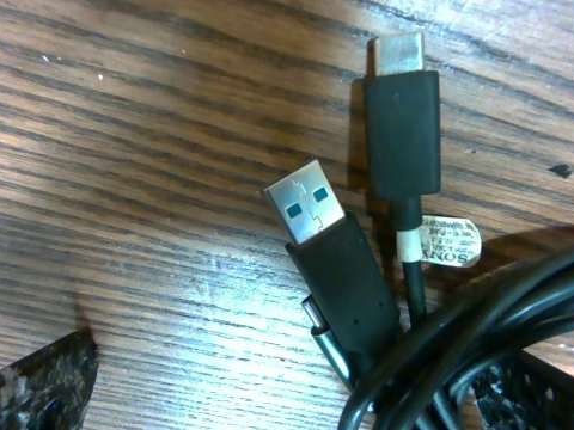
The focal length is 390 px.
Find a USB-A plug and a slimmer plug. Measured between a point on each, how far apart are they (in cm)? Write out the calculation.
USB-A plug: pixel (313, 215), depth: about 7.6 cm
Slimmer plug: pixel (402, 114), depth: about 6.9 cm
Gap across the image: about 2.4 cm
Depth gap = 7.6 - 6.9 = 0.7 cm
Straight-line distance = sqrt(gap across the image^2 + depth gap^2) = sqrt(2.4^2 + 0.7^2) = 2.5 cm
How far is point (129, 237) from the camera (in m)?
0.08
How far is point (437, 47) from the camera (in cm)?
6.8
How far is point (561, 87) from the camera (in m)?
0.07
